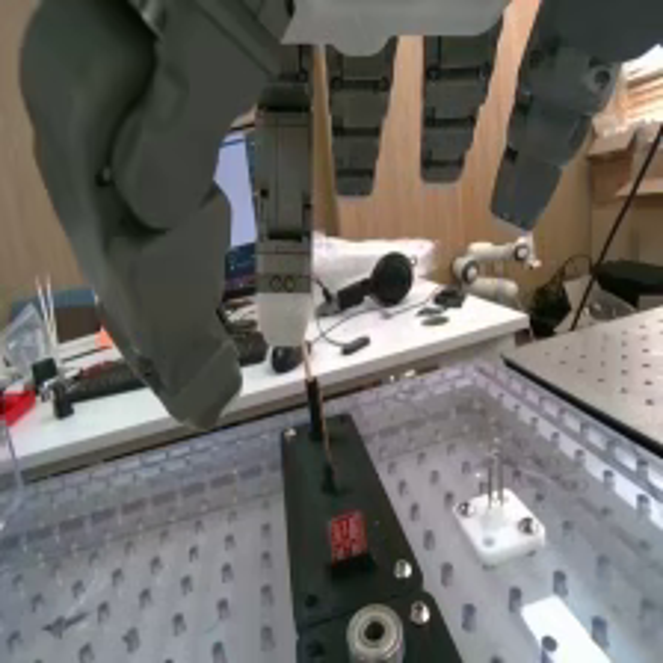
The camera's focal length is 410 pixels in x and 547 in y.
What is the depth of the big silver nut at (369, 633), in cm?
16.5
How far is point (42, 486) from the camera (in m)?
0.39
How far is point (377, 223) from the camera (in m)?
2.50
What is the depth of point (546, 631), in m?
0.18
